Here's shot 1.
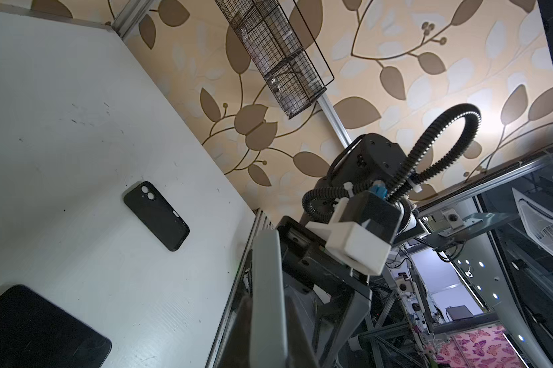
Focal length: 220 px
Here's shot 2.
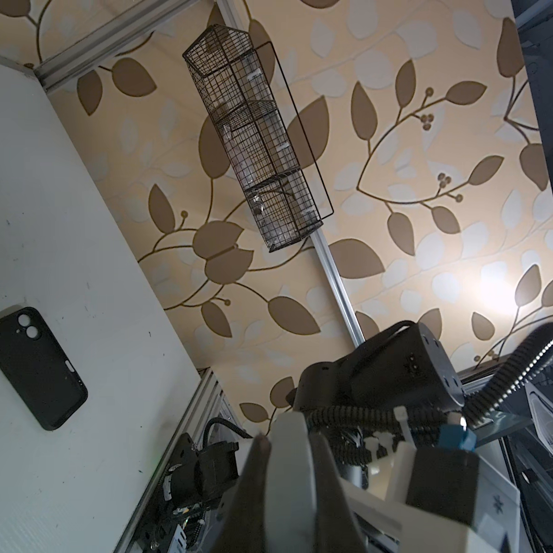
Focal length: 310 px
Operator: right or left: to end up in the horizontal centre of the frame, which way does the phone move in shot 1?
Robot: right
